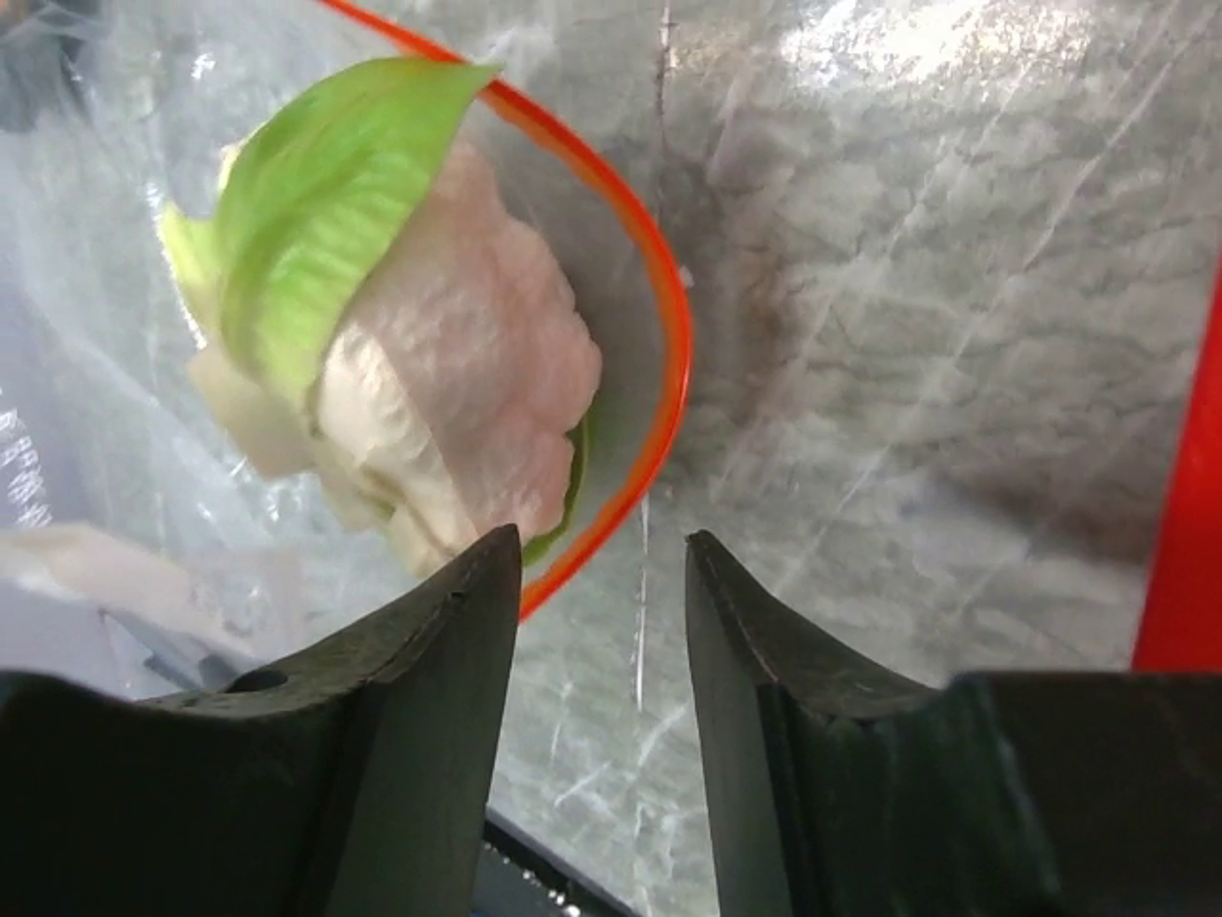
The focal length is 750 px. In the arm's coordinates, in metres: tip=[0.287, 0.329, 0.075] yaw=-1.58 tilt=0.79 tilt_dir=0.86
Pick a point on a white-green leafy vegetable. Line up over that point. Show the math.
White-green leafy vegetable: pixel (401, 352)
Where the gripper would land: (753, 452)
Error right in the image ≈ -0.025 m
Error up in the image ≈ 0.041 m
Image right, in the arm's axes = (cos(yaw), sin(yaw)) = (cos(-1.58), sin(-1.58)) = (-0.009, -1.000)
Image up, in the arm's axes = (-sin(yaw), cos(yaw)) = (1.000, -0.009)
Move = error right × image right + error up × image up = -0.025 × (-0.009, -1.000) + 0.041 × (1.000, -0.009) = (0.041, 0.025) m
New position = tip + move = (0.287, 0.329) + (0.041, 0.025) = (0.328, 0.354) m
Distance to move = √(0.041² + 0.025²) = 0.048 m
Already lined up (within 0.02 m)? 0.048 ≥ 0.02, so no
